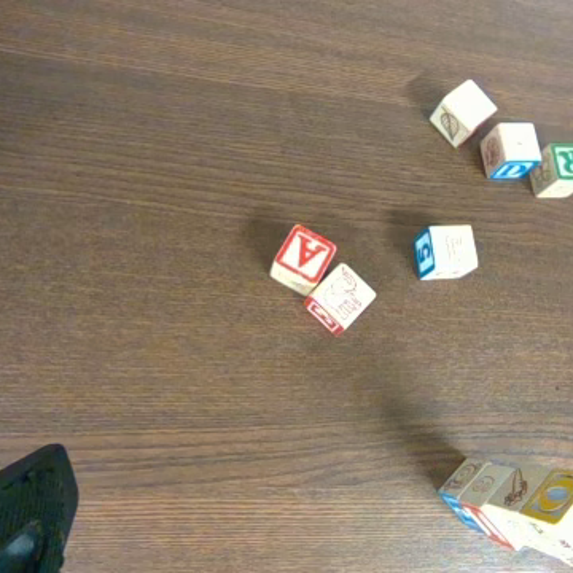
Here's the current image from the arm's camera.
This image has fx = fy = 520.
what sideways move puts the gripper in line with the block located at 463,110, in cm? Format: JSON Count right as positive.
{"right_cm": 9.6}
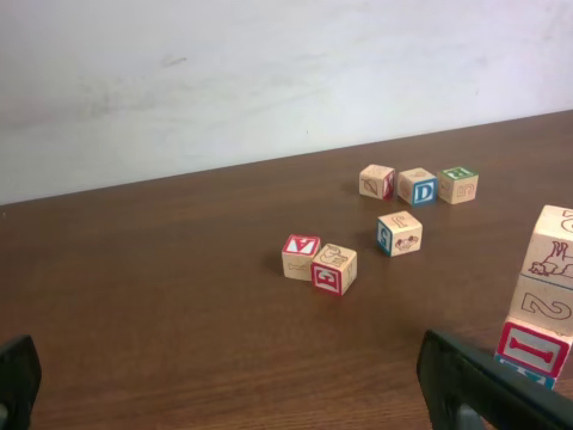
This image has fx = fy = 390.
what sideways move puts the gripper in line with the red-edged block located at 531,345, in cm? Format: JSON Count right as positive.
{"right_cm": 17.1}
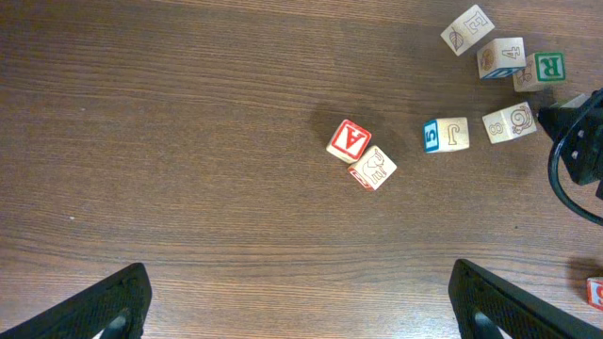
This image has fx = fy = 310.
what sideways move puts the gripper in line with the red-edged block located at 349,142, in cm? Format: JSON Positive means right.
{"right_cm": 4.4}
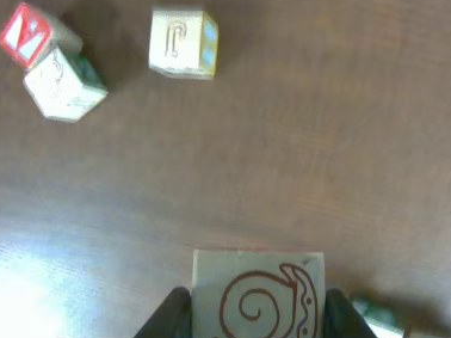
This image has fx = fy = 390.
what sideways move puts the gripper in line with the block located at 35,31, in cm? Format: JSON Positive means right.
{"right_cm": -14.1}
